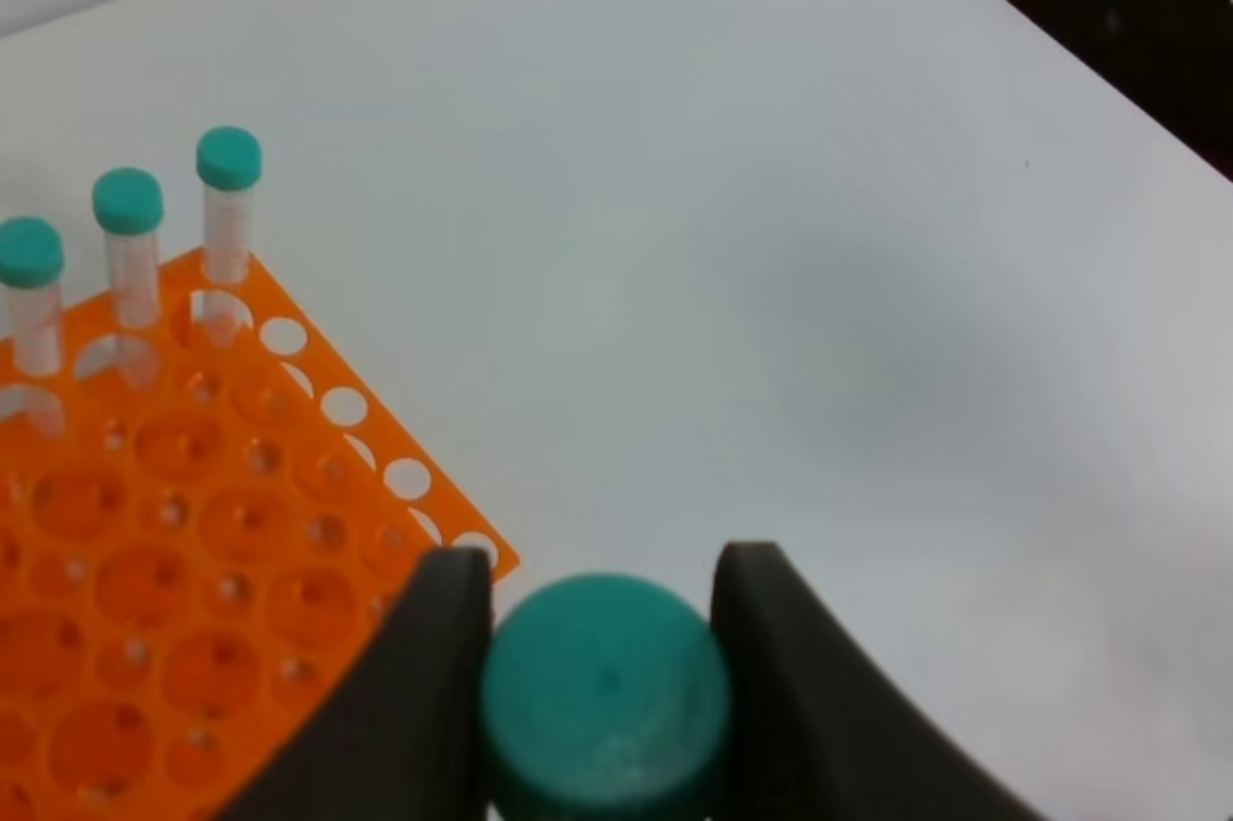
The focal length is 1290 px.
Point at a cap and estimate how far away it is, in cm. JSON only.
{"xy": [608, 696], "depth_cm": 10.2}
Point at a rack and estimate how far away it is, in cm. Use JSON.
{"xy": [109, 592], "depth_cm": 40.3}
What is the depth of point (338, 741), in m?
0.087
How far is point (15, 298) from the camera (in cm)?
38.0
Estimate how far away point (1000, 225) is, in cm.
62.1
